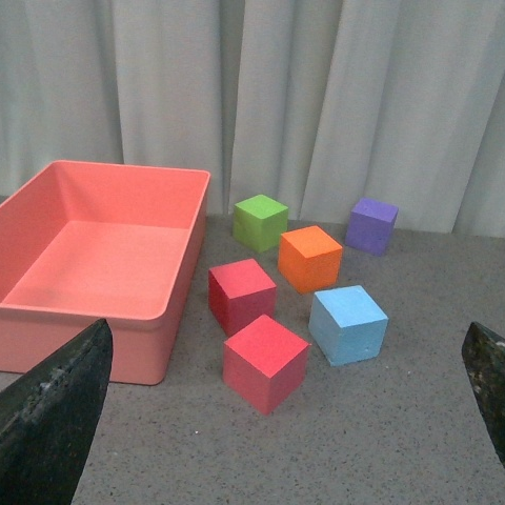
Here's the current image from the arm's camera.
the purple cube, width
Answer in a sentence.
That'd be about 64mm.

Which is closer to the camera if you compare the purple cube and the blue block at column 347, row 323? Tell me briefly.
the blue block

Determine the distance from the purple cube at column 374, row 218 to the blue block at column 347, row 323. Answer in a sentence.
I'd say 247mm.

